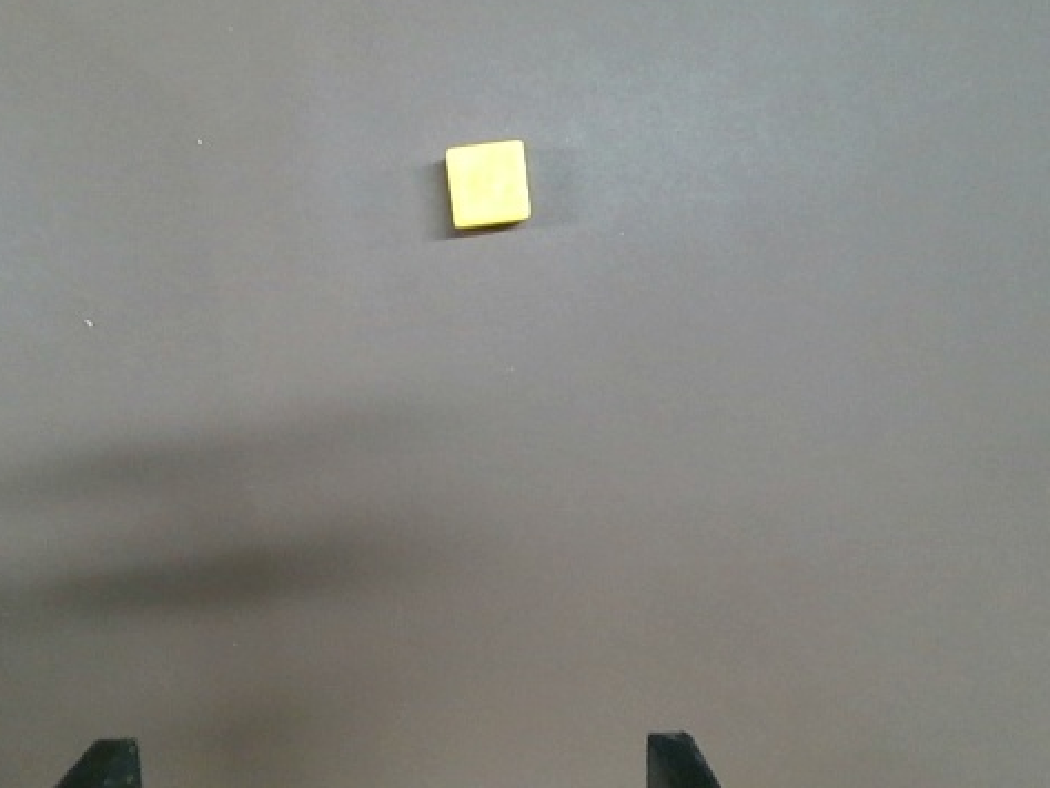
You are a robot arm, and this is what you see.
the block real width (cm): 5.4
